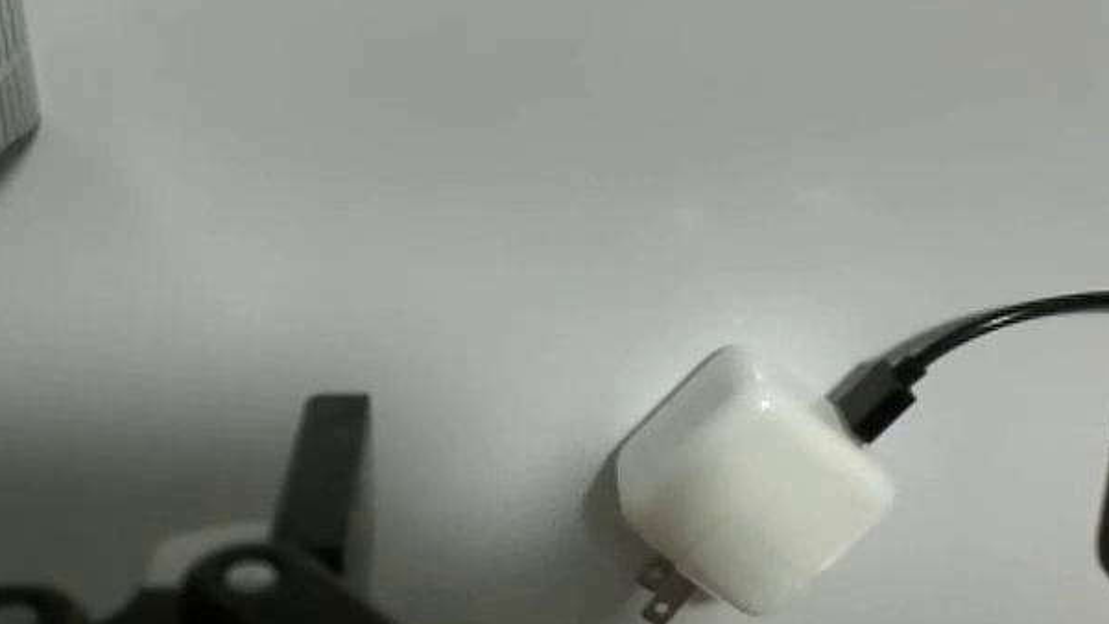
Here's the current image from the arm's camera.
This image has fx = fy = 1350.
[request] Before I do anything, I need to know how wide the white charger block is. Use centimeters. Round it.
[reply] 5
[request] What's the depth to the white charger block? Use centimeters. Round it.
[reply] 29
